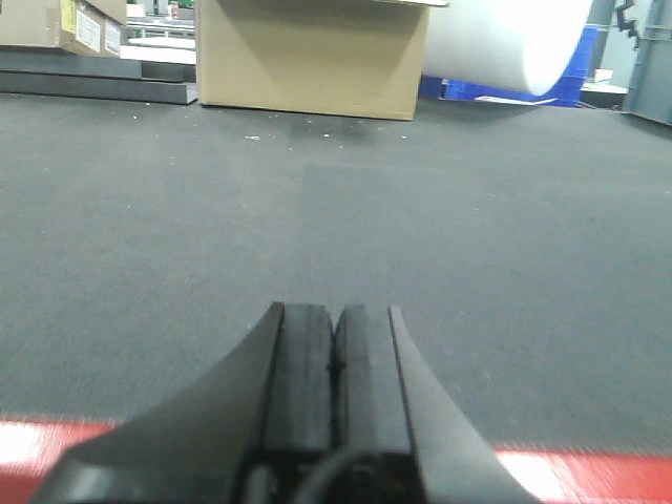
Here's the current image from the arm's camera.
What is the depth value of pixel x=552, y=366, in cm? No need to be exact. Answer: 34 centimetres
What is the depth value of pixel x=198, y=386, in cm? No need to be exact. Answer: 9 centimetres
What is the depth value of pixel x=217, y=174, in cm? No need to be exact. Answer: 65 centimetres
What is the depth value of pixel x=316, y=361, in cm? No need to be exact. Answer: 10 centimetres
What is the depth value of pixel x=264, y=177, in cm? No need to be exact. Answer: 66 centimetres
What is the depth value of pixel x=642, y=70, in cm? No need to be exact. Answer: 132 centimetres
